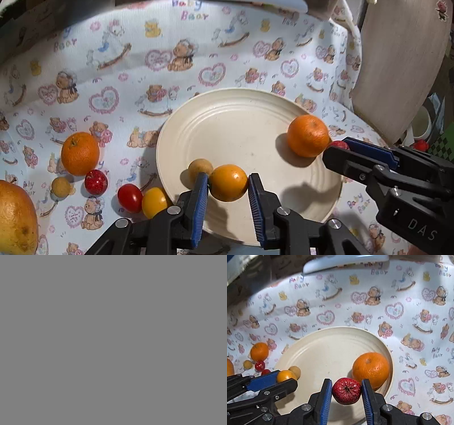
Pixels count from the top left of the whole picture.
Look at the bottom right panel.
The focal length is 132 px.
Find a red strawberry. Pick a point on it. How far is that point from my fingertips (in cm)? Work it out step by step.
Where the fingertips would meet: at (347, 384), depth ≈ 12.9 cm
Red strawberry: at (346, 390), depth ≈ 11.5 cm
Forward = object depth − fingertip depth = 11.5 − 12.9 = -1.4 cm
Right of the fingertips ≈ -0.1 cm
Down from the fingertips ≈ 0.2 cm
Straight-line distance = √(forward² + right² + down²) = √((-1.4)² + (-0.1)² + 0.2²) = 1.4 cm
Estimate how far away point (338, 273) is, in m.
0.188
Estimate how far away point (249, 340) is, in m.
0.286
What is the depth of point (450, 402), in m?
0.141
